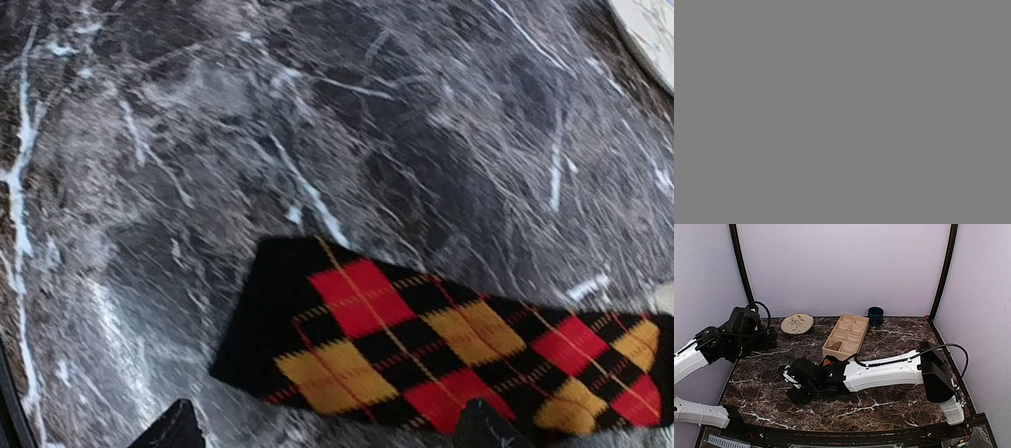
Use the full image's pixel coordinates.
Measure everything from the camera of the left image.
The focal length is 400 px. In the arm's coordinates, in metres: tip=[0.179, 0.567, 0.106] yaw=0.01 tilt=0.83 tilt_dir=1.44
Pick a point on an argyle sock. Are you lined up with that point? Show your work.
Argyle sock: pixel (456, 343)
Spot straight below the gripper: (300, 417)
Gap right in the picture ≈ 0.075 m
Gap up in the picture ≈ 0.033 m
Picture right, in the arm's axes = (cos(yaw), sin(yaw)) = (cos(0.01), sin(0.01)) = (1.000, 0.010)
Picture up, in the arm's axes = (-sin(yaw), cos(yaw)) = (-0.010, 1.000)
Move = gap right × picture right + gap up × picture up = 0.075 × (1.000, 0.010) + 0.033 × (-0.010, 1.000) = (0.075, 0.034) m
New position = tip + move = (0.179, 0.567) + (0.075, 0.034) = (0.254, 0.601) m
Distance to move = √(0.075² + 0.034²) = 0.082 m
Lined up (within 0.02 m)? 0.082 ≥ 0.02, so no
